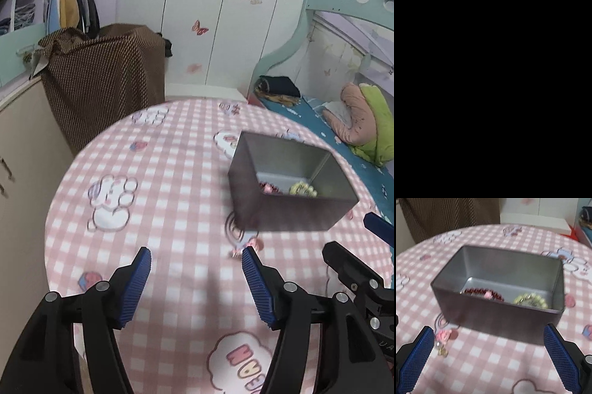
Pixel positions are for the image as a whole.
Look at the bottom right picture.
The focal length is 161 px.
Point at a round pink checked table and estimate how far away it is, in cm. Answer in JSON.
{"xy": [489, 373], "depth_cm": 16.3}
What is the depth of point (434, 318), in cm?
22.5
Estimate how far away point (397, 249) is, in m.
0.892
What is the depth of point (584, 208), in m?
1.089
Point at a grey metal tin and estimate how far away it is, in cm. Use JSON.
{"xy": [497, 313], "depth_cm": 16.4}
